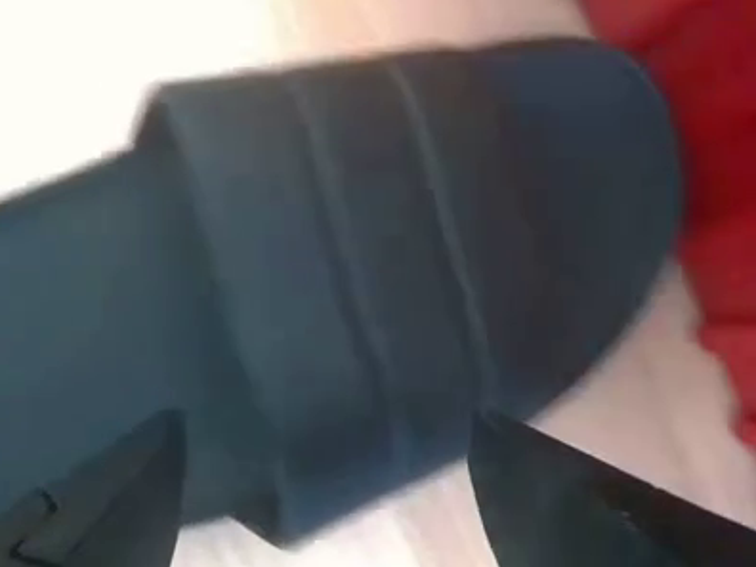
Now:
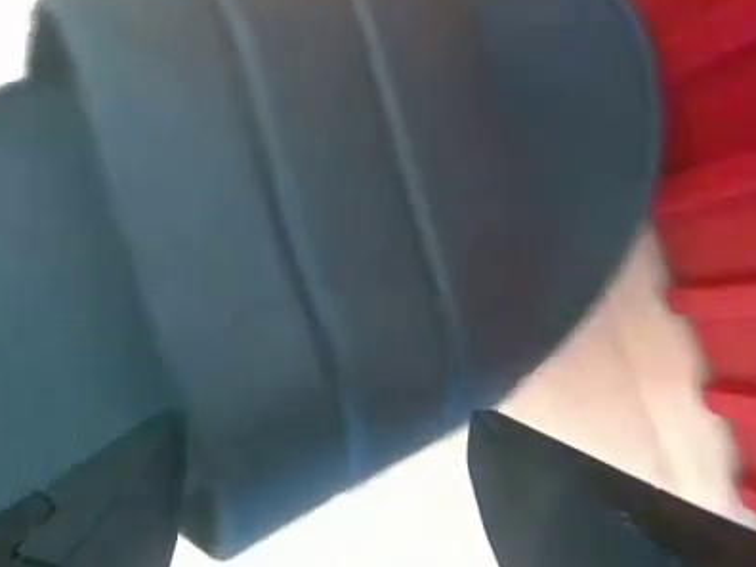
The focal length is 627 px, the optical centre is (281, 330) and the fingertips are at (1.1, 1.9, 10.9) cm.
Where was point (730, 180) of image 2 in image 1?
[752, 226]
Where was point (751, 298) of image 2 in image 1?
out of view
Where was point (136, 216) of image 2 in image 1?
[226, 261]
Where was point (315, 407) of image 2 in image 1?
[364, 412]
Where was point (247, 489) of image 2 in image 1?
[306, 487]
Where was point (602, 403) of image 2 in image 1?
[635, 433]
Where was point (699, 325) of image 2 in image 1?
[729, 361]
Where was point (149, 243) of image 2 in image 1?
[237, 282]
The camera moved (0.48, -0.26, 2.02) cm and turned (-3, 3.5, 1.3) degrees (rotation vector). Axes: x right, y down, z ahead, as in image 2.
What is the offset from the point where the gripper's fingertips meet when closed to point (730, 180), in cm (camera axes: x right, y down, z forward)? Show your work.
Same point in image 1: (752, 226)
Lens distortion: small
Corrected for the turn = (752, 226) rotated by (3, -3.5, -1.3) degrees = (696, 187)
Shift in x = 696 - 730 = -34 px
Pixels from centre = 696 - 281 = 415 px
Depth = (focal length · move right - pixels from centre · move ahead) / shift = (627 · 0.48 - 415 · 2.02) / (-34) = (300.96 - 838.3) / (-34) = -537.34 / (-34) = 15.8 cm
Right of the camera = (x - centre x) · depth / focal length = (730 - 281) · 15.8 / 627 = 11.3 cm
Down from the camera = (y - centre y) · depth / focal length = (180 - 330) · 15.8 / 627 = -3.8 cm
From the fingertips = (right, down, depth) - fingertips = (11.3, -3.8, 15.8) - (1.1, 1.9, 10.9) = (10.2, -5.7, 4.9) cm
Would the fingertips close on that exact spot? no
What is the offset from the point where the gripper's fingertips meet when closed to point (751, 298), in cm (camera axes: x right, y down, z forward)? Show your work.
Same point in image 1: out of view, so can't triangulate
Depth ≈ 17.0 cm
Right of the camera ≈ 12.9 cm
Down from the camera ≈ -0.9 cm
From the fingertips = (right, down, depth) - fingertips = (12.9, -0.9, 17.0) - (1.1, 1.9, 10.9) = (11.8, -2.8, 6.1) cm
Would the fingertips close on that exact spot? no
